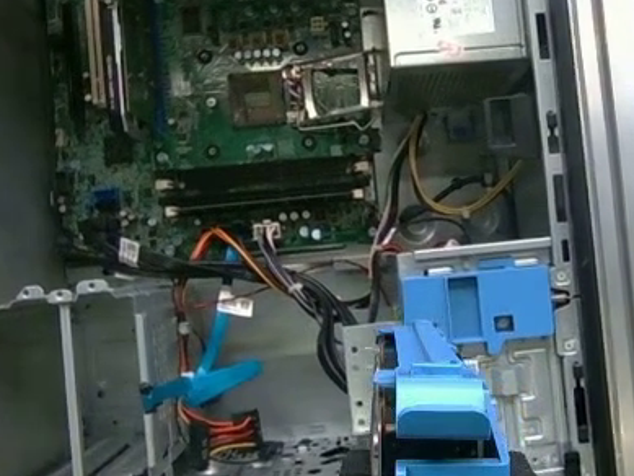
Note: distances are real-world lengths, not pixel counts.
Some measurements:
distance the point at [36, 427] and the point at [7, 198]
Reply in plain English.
Close to 15.3 centimeters.

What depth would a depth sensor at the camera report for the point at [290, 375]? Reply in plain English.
Around 52.1 centimeters.

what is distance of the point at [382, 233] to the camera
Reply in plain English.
It's roughly 49.4 centimeters from the lens.

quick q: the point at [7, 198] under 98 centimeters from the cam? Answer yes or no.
yes

